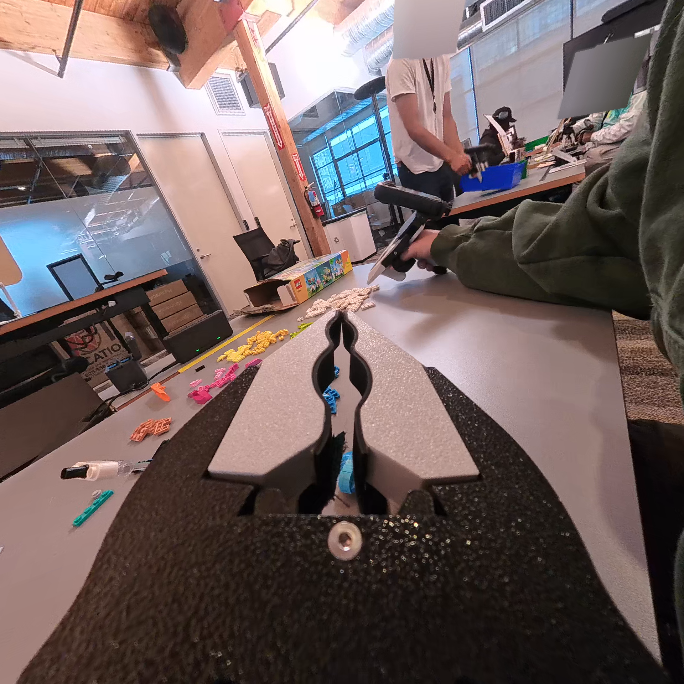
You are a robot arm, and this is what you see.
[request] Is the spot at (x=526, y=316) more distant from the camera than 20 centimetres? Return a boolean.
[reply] True
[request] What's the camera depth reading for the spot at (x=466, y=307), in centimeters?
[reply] 38.0 centimetres
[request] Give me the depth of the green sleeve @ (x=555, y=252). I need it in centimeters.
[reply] 29.2 centimetres
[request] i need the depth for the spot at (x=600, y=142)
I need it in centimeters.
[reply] 221.9 centimetres
